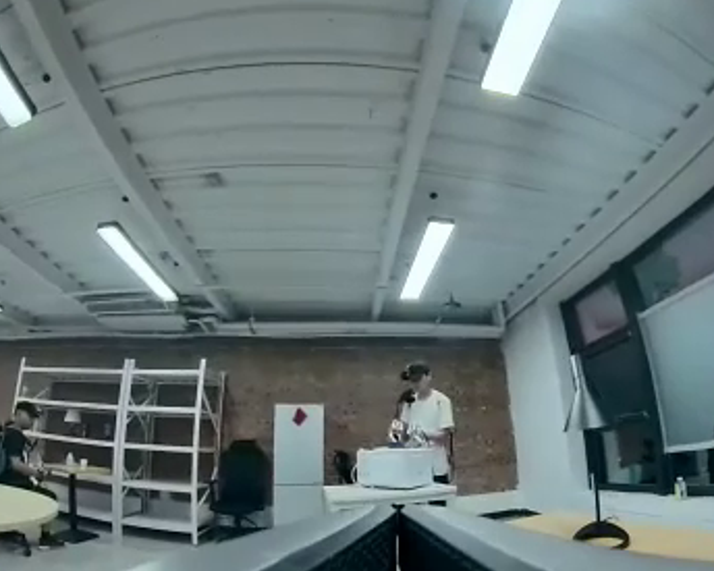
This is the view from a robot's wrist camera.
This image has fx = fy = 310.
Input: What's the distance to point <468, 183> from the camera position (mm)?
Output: 2341 millimeters
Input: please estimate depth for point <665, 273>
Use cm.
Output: 201.8 centimeters
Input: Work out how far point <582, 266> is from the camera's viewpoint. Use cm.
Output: 271.5 centimeters
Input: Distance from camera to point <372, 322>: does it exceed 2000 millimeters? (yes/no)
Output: Yes
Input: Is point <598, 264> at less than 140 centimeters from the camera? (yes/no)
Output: No
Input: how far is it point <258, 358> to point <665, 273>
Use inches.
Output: 181.2 inches
